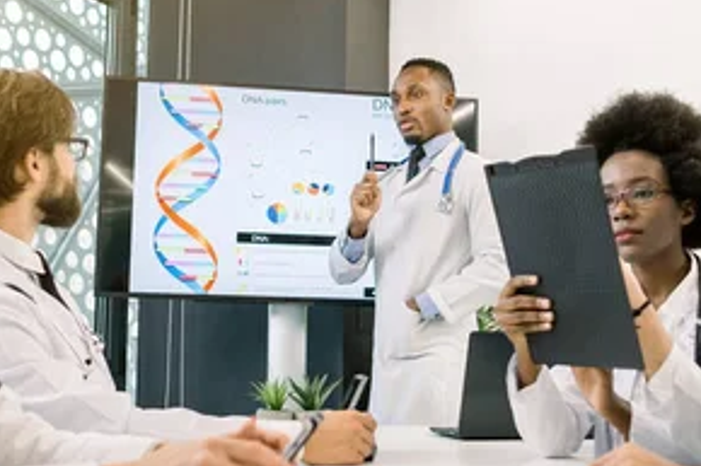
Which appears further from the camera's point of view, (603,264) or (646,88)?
(646,88)

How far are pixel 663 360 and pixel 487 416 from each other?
0.52 m

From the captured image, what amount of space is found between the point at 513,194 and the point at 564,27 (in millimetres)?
2644

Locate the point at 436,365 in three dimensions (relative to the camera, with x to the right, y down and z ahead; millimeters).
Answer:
(265, 410, 3325)

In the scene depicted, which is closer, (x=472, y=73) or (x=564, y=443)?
(x=564, y=443)

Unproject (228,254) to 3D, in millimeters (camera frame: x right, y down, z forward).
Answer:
(-424, 77, 3806)

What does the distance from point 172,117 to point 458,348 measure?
130cm

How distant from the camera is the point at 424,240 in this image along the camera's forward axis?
3.50 metres

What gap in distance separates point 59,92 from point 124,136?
67.8 inches

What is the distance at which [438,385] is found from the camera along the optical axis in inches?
130

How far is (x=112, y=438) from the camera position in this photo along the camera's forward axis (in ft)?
4.79

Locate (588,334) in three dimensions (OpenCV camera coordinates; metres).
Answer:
(0.34, 0.14, 1.51)

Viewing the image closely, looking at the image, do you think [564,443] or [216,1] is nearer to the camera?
[564,443]

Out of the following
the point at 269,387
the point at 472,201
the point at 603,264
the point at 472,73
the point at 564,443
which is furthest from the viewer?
the point at 472,73

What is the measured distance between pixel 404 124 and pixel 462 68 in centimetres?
78

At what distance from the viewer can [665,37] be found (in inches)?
152

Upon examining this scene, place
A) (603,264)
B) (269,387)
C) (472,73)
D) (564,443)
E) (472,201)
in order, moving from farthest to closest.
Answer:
(472,73), (472,201), (269,387), (564,443), (603,264)

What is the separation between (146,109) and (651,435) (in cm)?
256

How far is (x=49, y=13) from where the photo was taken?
4066 mm

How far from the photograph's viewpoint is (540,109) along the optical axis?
408 centimetres

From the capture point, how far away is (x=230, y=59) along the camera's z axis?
169 inches

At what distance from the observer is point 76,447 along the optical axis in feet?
4.59

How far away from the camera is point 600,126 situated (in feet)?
7.59
